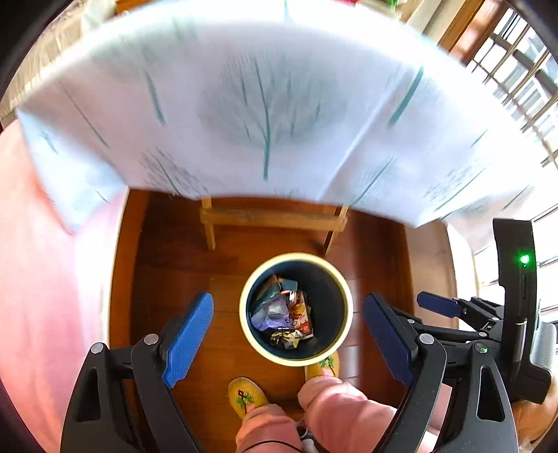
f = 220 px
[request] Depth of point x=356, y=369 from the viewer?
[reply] Approx. 66.5 centimeters
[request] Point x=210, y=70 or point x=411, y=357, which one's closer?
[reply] Point x=411, y=357
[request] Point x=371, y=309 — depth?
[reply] Approx. 9.7 centimeters
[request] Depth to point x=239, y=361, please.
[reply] Approx. 61.1 centimeters
